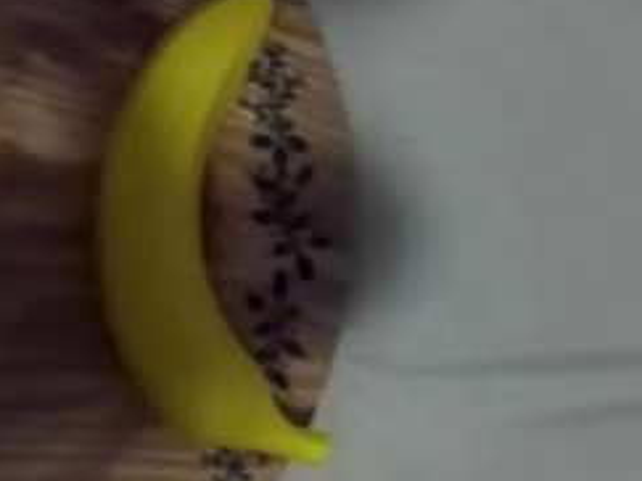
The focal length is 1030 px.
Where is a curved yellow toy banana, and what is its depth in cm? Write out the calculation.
Pixel: (191, 366)
Edge pixels: (172, 29), (226, 446)
Apparent size = √((226 − 172)² + (446 − 29)²) = 420 px
True size ≈ 12.5 cm
Distance from the camera = focal length × true size ÷ apparent size = 1030 × 12.5 ÷ 420 = 30.7 cm
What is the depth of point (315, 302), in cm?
33.4
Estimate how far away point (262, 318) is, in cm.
33.0
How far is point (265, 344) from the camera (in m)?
0.331
